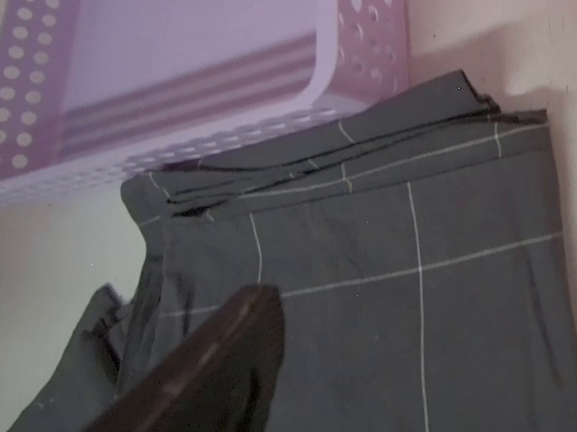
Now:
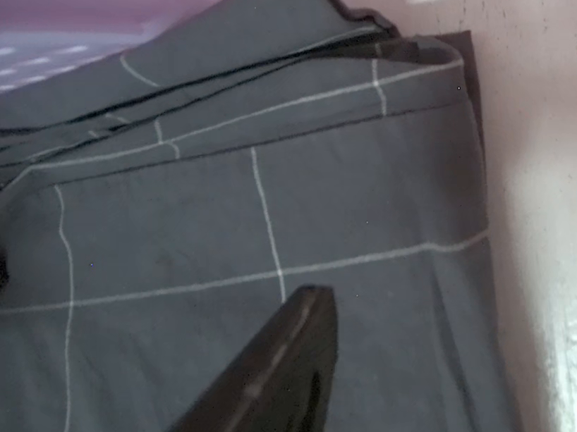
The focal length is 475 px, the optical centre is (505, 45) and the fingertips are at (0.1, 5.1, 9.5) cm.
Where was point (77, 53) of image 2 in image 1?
[327, 115]
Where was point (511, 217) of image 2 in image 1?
[576, 239]
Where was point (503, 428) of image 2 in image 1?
[575, 369]
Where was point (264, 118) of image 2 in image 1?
[420, 161]
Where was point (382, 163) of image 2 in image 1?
[498, 188]
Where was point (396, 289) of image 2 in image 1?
[503, 274]
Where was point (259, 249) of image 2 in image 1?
[408, 252]
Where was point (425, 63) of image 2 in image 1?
[528, 123]
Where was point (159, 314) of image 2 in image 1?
[329, 301]
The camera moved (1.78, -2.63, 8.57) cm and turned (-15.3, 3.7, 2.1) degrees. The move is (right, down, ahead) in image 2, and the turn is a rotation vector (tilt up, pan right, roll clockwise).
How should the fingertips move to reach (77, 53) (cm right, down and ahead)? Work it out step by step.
Match in image 1: (327, 115)
Lens distortion: small
Without the rotation = (327, 115) rotated by (15.3, -3.7, -2.1) degrees = (292, -5)
Shift in x = 292 - 77 = 215 px
Pixels from centre = 292 - 505 = -213 px
Depth = (focal length · move right - pixels from centre · move ahead) / shift = (475 · 1.78 - (-213) · 8.57) / 215 = (845.5 - (-1825.41)) / 215 = 2670.91 / 215 = 12.4 cm
Right of the camera = (x - centre x) · depth / focal length = (77 - 505) · 12.4 / 475 = -11.2 cm
Down from the camera = (y - centre y) · depth / focal length = (53 - 45) · 12.4 / 475 = 0.2 cm
From the fingertips = (right, down, depth) - fingertips = (-11.2, 0.2, 12.4) - (0.1, 5.1, 9.5) = (-11.3, -4.9, 2.9) cm
Is that point where the fingertips would close? no
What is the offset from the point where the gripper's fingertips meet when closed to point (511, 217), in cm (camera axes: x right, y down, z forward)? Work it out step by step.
Match in image 1: (576, 239)
Lens distortion: small
Without the rotation = (576, 239) rotated by (15.3, -3.7, -2.1) degrees = (545, 100)
Shift in y = 100 - 217 = -117 px
Pixels from centre = 100 - 45 = 55 px
Depth = (focal length · move down - pixels from centre · move ahead) / shift = (475 · (-2.63) - 55 · 8.57) / (-117) = (-1249.25 - 471.35) / (-117) = -1720.6 / (-117) = 14.7 cm
Right of the camera ≈ 0.2 cm
Down from the camera ≈ 5.0 cm
From the fingertips = (right, down, depth) - fingertips = (0.2, 5.0, 14.7) - (0.1, 5.1, 9.5) = (0.1, -0.1, 5.2) cm
Is that point where the fingertips would close? no
